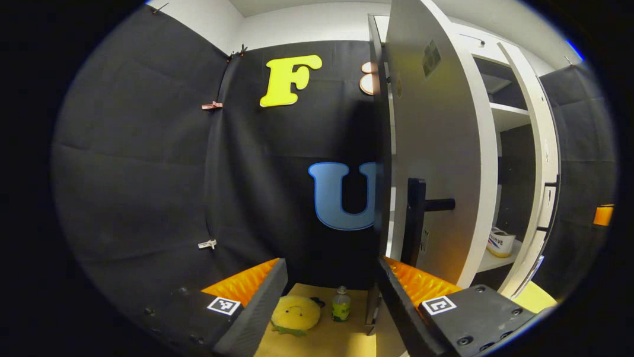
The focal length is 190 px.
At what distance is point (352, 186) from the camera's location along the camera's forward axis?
0.78m

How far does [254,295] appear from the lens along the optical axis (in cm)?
8.5

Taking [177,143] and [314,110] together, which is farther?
[314,110]

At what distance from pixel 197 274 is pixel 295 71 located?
1164 millimetres

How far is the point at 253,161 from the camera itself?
2.625 feet

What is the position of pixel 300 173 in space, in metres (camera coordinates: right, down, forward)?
(-0.069, -0.026, 0.811)

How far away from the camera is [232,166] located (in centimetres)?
80.1

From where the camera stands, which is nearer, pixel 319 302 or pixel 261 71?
pixel 319 302

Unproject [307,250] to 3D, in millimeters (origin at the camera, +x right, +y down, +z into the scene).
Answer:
(-48, 376, 819)

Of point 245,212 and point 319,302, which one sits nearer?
point 319,302

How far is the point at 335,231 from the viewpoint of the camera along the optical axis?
800mm

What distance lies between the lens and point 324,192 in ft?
2.63

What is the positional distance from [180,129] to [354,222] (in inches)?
33.99

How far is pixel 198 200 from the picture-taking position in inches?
28.00

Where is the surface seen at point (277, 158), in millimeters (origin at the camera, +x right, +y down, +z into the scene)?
(-175, -96, 813)

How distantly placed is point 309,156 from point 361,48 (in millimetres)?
690

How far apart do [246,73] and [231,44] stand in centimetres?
42.3

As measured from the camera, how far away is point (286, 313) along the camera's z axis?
1.476 ft

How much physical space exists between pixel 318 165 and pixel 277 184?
0.20 metres

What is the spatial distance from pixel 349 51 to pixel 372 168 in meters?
0.68

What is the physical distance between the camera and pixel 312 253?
0.82 metres
